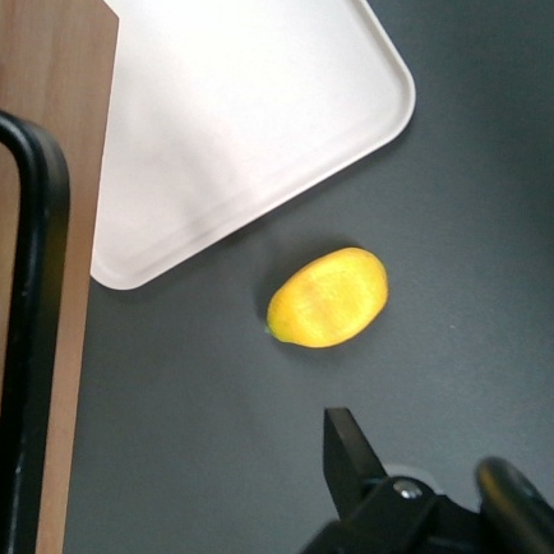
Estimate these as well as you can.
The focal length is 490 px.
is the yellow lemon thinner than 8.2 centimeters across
Yep
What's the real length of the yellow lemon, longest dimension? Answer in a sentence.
The longest side of the yellow lemon is approximately 8.3 centimeters.
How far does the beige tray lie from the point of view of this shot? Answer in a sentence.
In this image, the depth of the beige tray is roughly 35.7 centimeters.
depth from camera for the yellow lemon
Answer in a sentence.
By my estimate, the yellow lemon is 31.1 centimeters from the camera.
